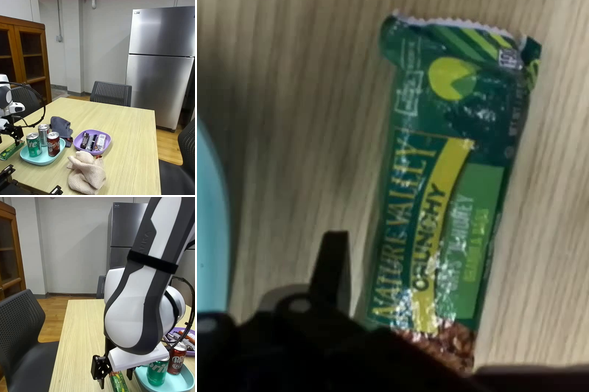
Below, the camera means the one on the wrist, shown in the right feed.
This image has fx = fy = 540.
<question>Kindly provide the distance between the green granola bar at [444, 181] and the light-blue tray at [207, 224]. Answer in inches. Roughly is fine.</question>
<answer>Measured in 3D, the distance from the green granola bar at [444, 181] to the light-blue tray at [207, 224] is 3 inches.</answer>
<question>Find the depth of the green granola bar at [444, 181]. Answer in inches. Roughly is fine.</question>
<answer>The distance from the camera to the green granola bar at [444, 181] is 6 inches.</answer>
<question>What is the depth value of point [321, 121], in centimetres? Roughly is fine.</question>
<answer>Looking through the camera, point [321, 121] is about 18 centimetres away.</answer>
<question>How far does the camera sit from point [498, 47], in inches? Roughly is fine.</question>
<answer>Looking through the camera, point [498, 47] is about 6 inches away.</answer>
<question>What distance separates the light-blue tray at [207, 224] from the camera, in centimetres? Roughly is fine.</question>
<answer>The camera is separated from the light-blue tray at [207, 224] by 18 centimetres.</answer>
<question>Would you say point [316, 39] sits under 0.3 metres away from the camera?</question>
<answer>yes</answer>
